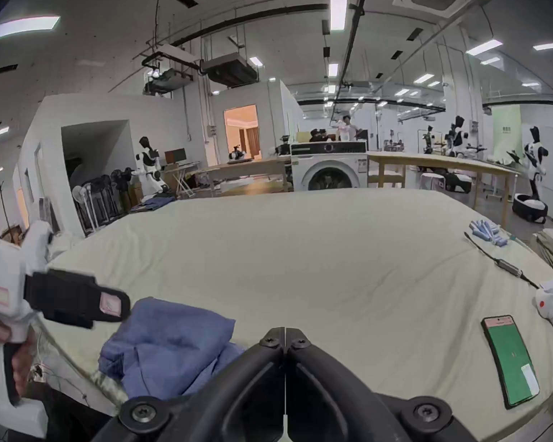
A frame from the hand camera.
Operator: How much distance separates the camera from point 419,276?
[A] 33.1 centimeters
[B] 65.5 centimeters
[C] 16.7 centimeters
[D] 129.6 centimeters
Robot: [A]
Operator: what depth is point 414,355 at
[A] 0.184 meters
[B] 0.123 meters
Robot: [A]
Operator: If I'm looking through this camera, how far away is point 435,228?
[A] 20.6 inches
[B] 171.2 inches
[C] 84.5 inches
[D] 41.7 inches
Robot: [A]
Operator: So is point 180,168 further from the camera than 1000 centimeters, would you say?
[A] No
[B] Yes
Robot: [A]
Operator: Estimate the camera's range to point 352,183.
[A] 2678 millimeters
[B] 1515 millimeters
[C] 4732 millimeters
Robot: [B]
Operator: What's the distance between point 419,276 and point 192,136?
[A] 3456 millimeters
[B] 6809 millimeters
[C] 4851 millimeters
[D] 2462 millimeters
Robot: [B]
